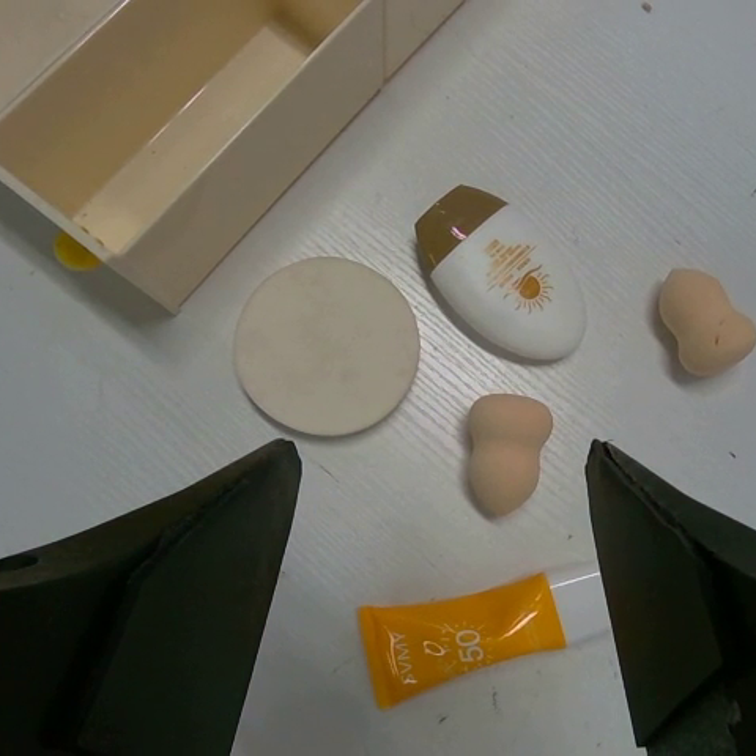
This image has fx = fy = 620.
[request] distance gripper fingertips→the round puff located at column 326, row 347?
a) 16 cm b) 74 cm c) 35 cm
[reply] a
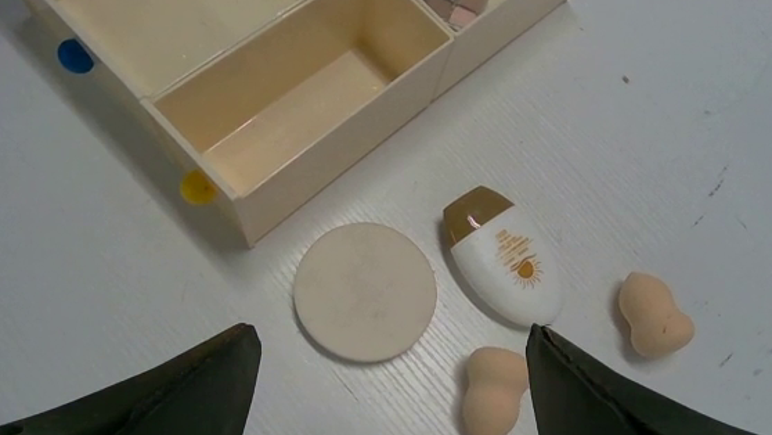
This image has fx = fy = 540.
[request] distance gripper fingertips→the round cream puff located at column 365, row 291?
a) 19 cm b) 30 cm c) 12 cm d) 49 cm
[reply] a
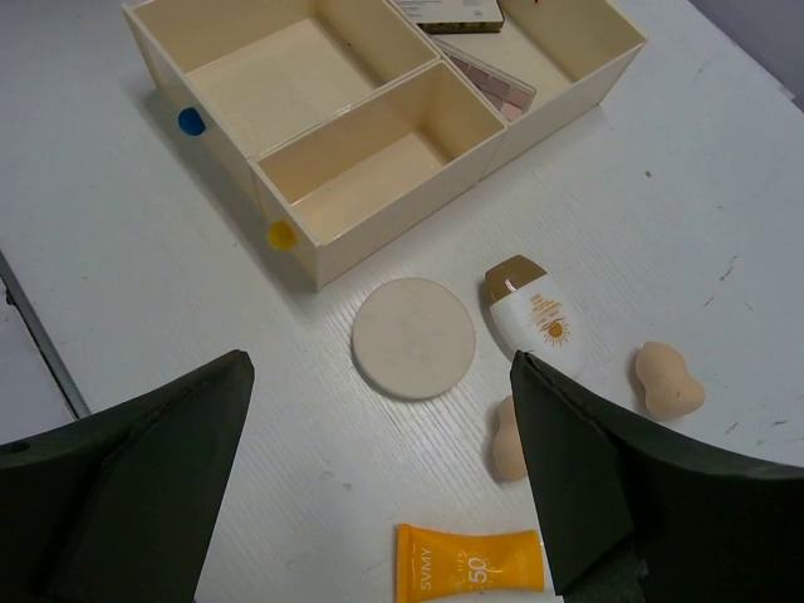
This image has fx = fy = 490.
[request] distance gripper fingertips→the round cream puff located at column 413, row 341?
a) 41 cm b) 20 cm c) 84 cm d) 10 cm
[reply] b
